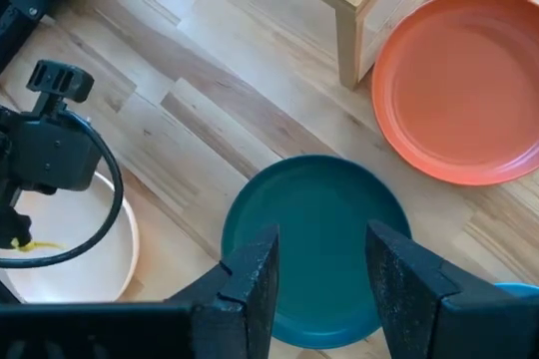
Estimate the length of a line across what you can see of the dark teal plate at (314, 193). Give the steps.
Actual span ≈ 19.8 cm
Edge pixels: (279, 340), (342, 160)
Apparent span = √((342 − 279)² + (340 − 160)²) = 191 px
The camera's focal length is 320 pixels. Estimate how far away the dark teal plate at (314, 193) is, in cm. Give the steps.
Distance = focal length × actual span ÷ apparent span = 320 × 19.8 ÷ 191 = 33.2 cm
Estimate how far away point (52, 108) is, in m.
0.30
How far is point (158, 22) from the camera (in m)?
0.41
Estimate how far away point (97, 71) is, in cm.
42.4
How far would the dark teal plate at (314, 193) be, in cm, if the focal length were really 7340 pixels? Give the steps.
Distance = focal length × actual span ÷ apparent span = 7340 × 19.8 ÷ 191 = 760.9 cm
